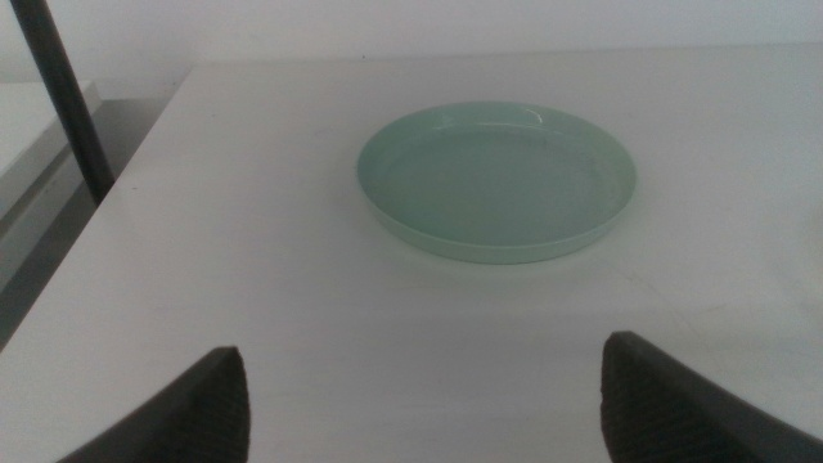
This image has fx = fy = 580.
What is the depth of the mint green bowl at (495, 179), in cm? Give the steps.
Actual span ≈ 18.4 cm
Edge pixels: (360, 182), (634, 182)
Span in the image = 634 - 360 = 274 px
Depth = focal length · actual span / span in the image = 580 · 18.4 / 274 = 38.9 cm
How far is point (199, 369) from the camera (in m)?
0.10
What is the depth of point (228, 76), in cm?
58.4
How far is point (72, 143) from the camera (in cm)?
40.0
